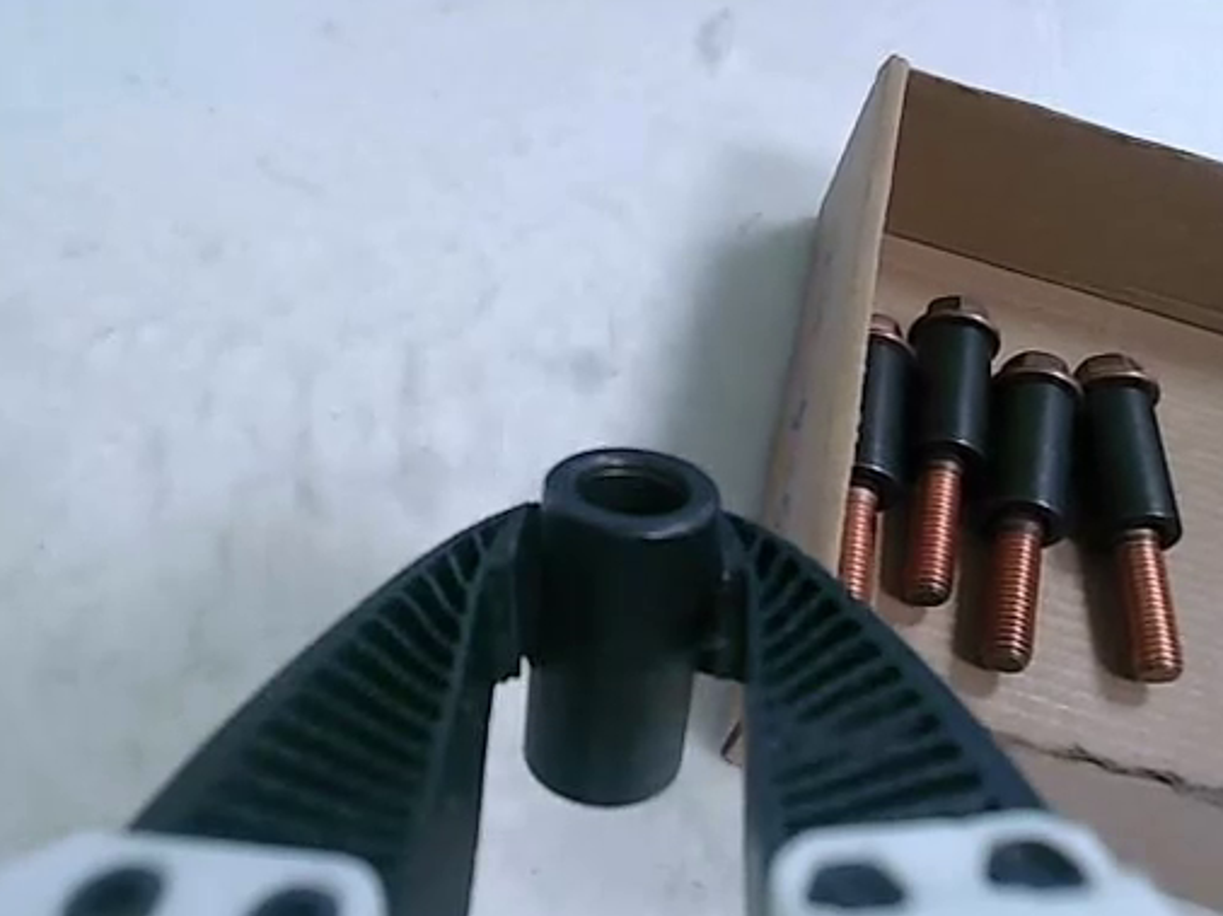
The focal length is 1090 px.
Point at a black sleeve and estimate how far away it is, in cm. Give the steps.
Location: (607, 711)
Edge pixels: (632, 450), (632, 803)
Size in pixels = 803 − 450 = 353 px
Physical size ≈ 4.4 cm
Depth = focal length × physical size / size in pixels = 1090 × 4.4 / 353 = 13.6 cm
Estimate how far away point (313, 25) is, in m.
0.301
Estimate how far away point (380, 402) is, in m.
0.226
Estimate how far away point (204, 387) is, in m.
0.220
